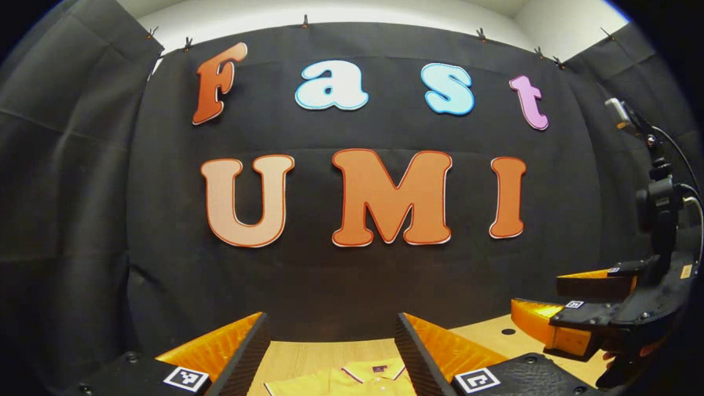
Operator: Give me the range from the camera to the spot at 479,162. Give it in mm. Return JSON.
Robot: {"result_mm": 819}
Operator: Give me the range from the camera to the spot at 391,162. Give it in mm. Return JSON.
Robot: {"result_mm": 812}
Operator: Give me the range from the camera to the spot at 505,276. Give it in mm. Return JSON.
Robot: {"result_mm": 809}
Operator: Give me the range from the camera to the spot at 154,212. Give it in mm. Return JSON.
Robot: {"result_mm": 715}
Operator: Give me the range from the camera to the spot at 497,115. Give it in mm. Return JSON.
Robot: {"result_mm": 835}
